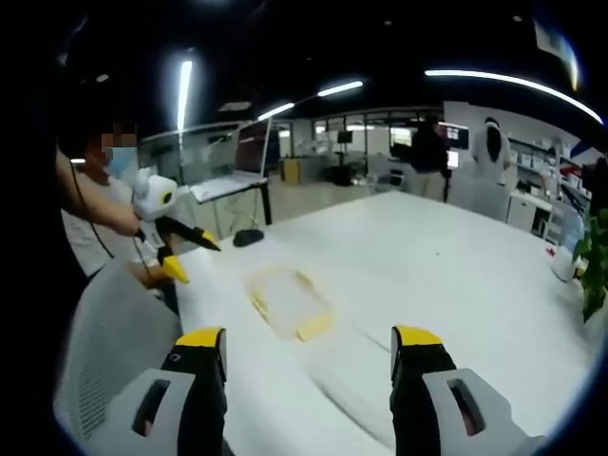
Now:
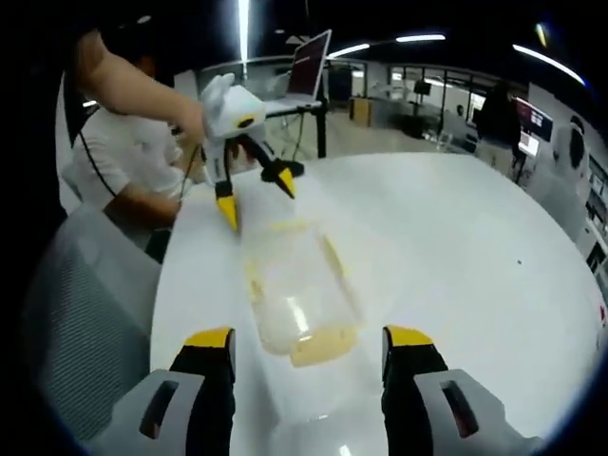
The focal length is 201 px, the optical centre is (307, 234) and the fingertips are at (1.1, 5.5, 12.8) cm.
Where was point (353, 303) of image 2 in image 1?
[331, 309]
